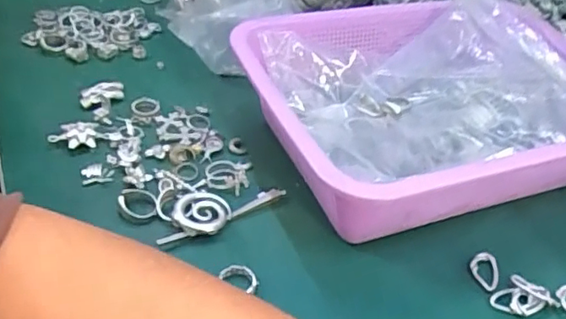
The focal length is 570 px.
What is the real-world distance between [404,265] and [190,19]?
29.4cm

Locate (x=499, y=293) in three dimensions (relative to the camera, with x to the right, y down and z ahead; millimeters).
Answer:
(145, 89, 370)

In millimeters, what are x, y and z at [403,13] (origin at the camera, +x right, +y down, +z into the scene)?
(110, -133, 514)

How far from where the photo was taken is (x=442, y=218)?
0.41 metres

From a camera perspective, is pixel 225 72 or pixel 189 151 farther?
pixel 225 72

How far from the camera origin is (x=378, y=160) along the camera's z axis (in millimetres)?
424

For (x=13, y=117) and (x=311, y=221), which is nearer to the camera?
(x=311, y=221)

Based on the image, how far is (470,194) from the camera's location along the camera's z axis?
0.38 m

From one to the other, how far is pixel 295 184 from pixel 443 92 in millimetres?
151

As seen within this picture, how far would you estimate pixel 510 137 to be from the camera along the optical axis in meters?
0.43

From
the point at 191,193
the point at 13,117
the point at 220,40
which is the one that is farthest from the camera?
the point at 220,40

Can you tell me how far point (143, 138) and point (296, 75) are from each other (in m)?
0.13

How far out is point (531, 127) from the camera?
442 millimetres

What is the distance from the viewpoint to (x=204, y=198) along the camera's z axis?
1.346ft

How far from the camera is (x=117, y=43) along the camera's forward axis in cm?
56.3

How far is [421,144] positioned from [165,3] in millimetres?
358

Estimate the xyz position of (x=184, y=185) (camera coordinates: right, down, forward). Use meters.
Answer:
(-0.072, 0.019, 0.420)

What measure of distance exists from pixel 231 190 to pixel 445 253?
0.532 feet

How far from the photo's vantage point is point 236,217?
40.4 cm

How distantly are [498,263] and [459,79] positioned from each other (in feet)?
0.53

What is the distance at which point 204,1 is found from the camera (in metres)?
0.58

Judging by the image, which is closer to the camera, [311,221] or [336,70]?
[311,221]

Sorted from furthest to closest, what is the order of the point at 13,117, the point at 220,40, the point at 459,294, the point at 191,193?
1. the point at 220,40
2. the point at 13,117
3. the point at 191,193
4. the point at 459,294
